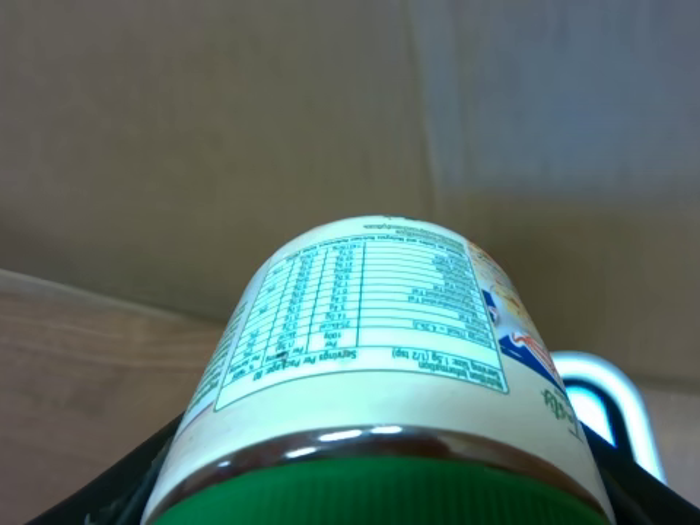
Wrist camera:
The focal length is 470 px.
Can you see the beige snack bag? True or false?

False.

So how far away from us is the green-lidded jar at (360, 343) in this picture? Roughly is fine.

7 centimetres.

